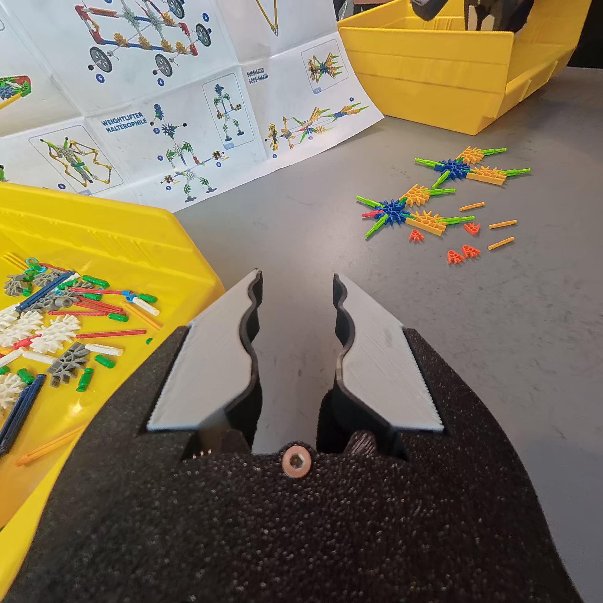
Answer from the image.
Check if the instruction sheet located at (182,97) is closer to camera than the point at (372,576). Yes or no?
No.
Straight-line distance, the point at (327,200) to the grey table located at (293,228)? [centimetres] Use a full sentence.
The estimated distance from the grey table located at (293,228) to the point at (327,200) is 6.2cm.
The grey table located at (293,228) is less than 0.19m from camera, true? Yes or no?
No.
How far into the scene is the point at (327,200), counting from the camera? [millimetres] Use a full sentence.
The z-distance from the camera to the point at (327,200) is 307mm.
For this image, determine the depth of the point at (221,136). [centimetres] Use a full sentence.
The point at (221,136) sits 34.7cm from the camera.
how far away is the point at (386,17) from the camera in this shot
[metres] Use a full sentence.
The point at (386,17) has a depth from the camera of 0.451m.
